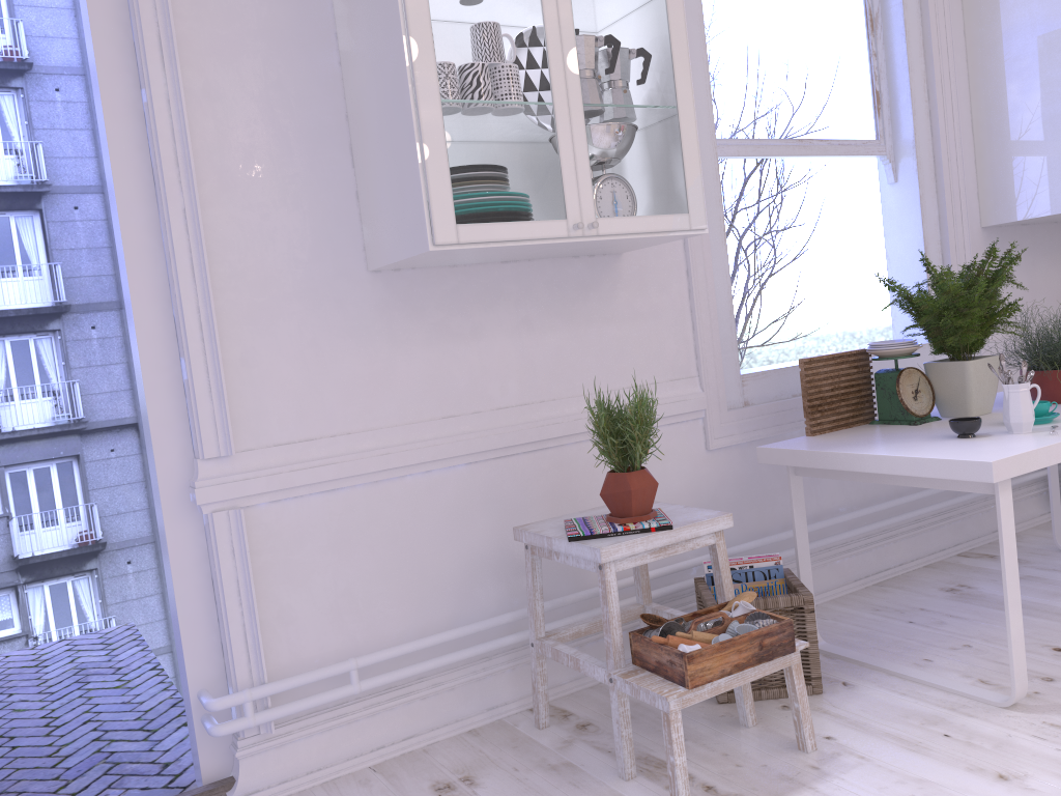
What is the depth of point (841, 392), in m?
2.826
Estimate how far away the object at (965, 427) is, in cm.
242.3
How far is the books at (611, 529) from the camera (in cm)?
222.6
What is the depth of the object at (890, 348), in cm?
282.6
